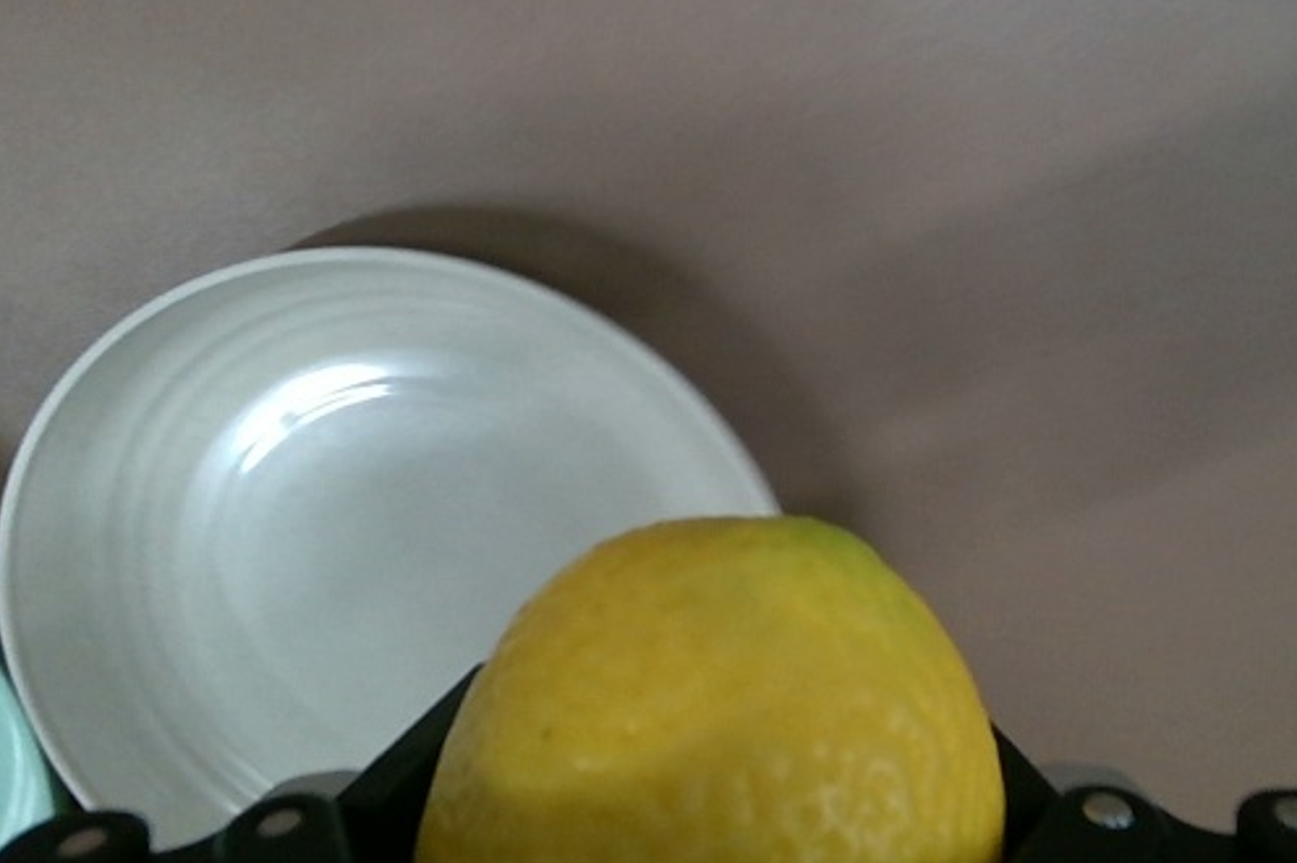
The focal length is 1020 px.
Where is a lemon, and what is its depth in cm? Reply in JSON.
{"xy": [728, 730], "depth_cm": 9.7}
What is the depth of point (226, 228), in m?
0.238
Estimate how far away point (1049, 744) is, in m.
0.263
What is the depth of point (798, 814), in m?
0.093
